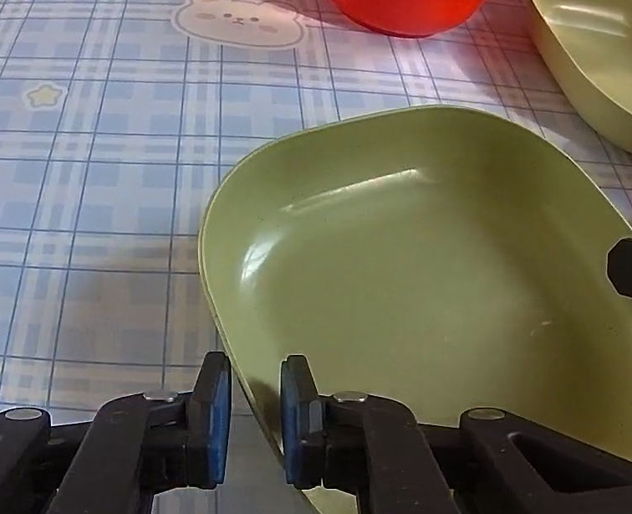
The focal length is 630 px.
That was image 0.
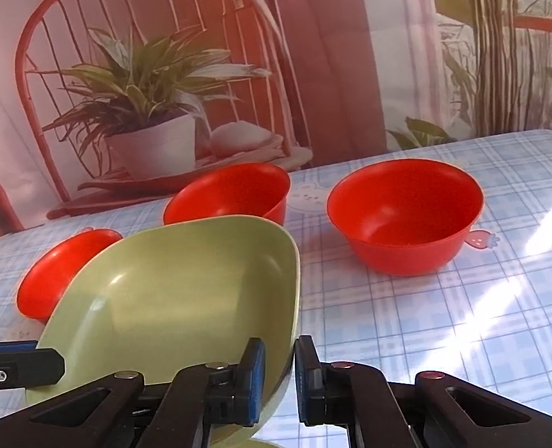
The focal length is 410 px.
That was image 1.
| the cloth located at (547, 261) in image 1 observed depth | 27.9 centimeters. |
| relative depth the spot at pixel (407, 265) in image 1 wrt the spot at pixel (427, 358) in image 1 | 3.8 centimeters. |
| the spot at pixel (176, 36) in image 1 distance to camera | 51.4 centimeters. |
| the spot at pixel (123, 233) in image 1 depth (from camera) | 47.9 centimeters. |
